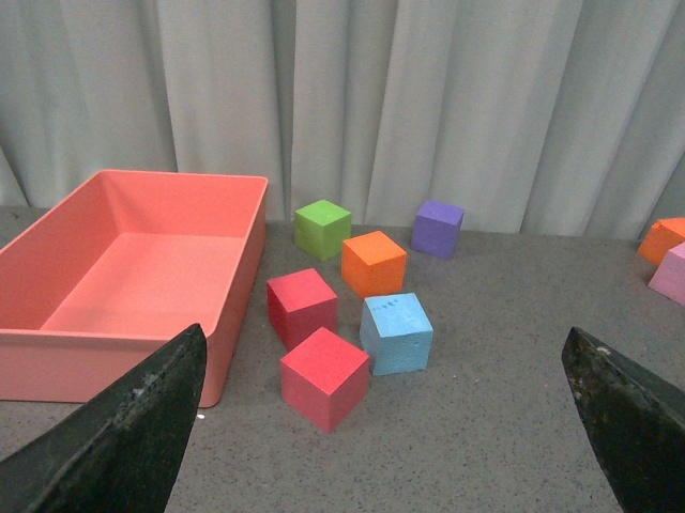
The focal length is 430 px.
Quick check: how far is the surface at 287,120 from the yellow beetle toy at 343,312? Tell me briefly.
I can't find the yellow beetle toy in this picture.
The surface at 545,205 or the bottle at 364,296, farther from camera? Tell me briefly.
The camera can't see the bottle from here.
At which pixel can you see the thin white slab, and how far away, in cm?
This image doesn't seem to have a thin white slab in it.
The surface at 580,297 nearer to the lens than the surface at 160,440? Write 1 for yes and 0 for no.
0
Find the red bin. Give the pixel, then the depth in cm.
241,278, 46.4 centimetres
